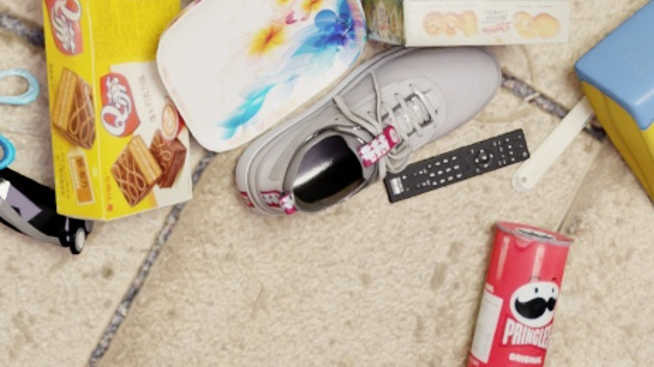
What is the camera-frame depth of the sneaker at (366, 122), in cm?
113.8
